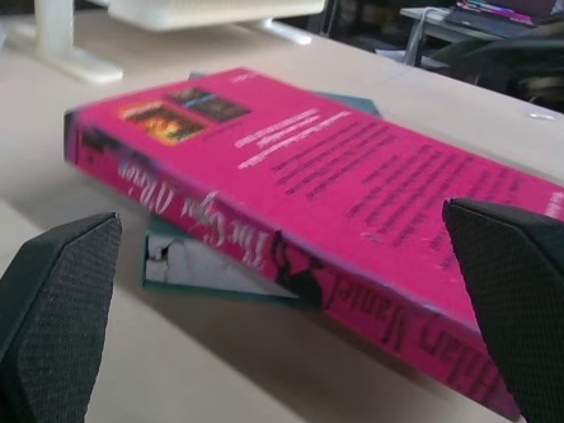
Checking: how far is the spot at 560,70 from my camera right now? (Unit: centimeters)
It's roughly 34.0 cm from the lens.
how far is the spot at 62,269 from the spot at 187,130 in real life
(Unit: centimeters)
My estimate is 18.3 cm.
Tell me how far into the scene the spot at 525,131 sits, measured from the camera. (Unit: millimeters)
588 mm or so.
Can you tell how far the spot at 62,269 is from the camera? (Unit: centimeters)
I'd estimate 7.3 cm.
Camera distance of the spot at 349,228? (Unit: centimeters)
Roughly 20.8 cm.
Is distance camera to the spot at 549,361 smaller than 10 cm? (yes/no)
Yes.
